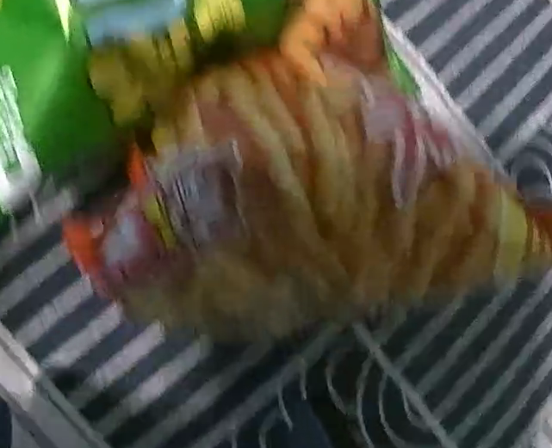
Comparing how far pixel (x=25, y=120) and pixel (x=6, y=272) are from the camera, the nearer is pixel (x=25, y=120).
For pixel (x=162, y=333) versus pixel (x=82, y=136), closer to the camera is pixel (x=82, y=136).
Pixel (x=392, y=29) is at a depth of 16.0 centimeters.
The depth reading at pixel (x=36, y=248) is 13.0 centimeters.
